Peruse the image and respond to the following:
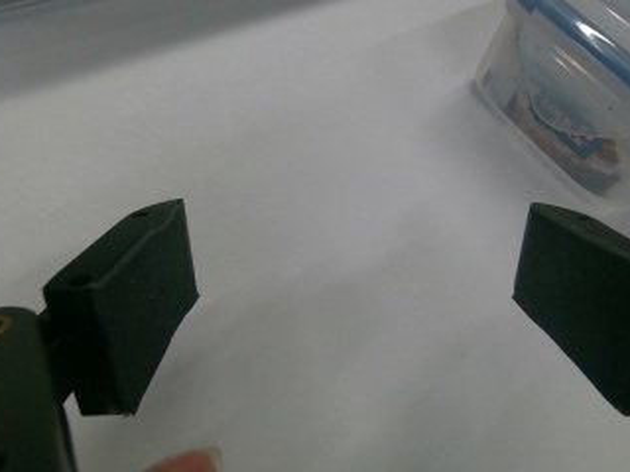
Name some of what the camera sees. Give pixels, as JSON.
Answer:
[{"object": "box", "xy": [619, 89]}]

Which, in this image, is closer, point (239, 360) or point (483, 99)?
point (239, 360)

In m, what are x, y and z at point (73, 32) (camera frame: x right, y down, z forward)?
(-0.095, -0.080, 0.169)

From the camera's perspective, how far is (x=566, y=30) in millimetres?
141

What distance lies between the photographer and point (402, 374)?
0.406ft

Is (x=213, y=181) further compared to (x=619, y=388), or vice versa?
(x=213, y=181)

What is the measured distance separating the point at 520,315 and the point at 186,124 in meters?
0.133

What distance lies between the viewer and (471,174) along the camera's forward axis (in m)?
0.164

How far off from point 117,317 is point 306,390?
0.209 feet

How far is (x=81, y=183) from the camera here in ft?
0.452

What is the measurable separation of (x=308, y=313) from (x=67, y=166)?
0.302 ft

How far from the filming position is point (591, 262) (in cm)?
8.1

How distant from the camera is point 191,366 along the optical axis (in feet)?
0.382

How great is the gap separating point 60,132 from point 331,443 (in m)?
0.132

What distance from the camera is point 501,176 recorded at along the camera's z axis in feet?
0.544

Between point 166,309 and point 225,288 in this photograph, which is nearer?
point 166,309

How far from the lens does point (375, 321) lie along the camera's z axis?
0.130m

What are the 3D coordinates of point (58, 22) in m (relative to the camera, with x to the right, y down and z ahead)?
(-0.102, -0.085, 0.170)
